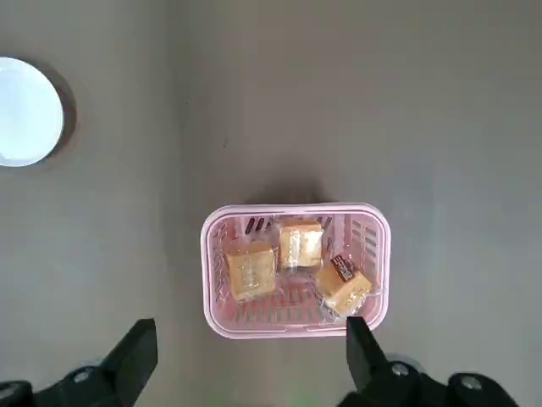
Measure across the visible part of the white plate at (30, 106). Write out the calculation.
Real span ~ 16.4 cm
Edge pixels: (31, 66), (31, 163)
Span in pixels = 163 - 66 = 97 px
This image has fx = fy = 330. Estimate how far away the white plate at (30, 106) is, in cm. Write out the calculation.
Distance from the camera = focal length * real span / span in pixels = 330 * 16.4 / 97 = 55.8 cm
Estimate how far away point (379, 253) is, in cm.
49.1
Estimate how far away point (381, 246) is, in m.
0.49
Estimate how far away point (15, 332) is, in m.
0.63
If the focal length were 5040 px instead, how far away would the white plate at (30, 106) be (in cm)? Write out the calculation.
Distance from the camera = focal length * real span / span in pixels = 5040 * 16.4 / 97 = 852.1 cm
